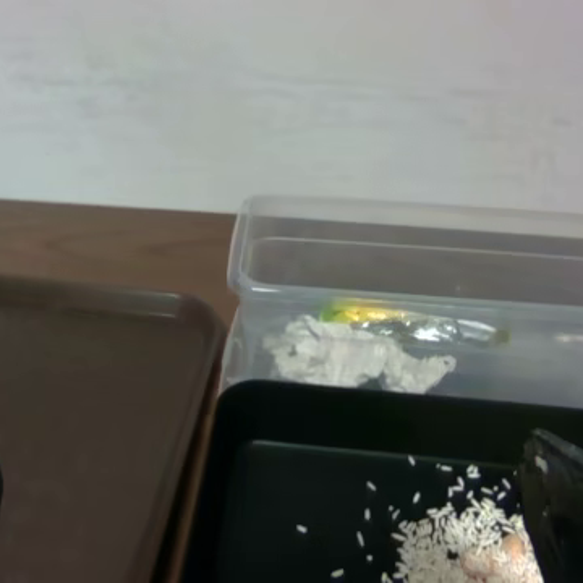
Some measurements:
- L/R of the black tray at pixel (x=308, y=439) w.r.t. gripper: right
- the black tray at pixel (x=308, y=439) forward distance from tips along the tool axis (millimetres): 179
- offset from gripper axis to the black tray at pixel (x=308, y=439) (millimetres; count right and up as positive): (35, -143)
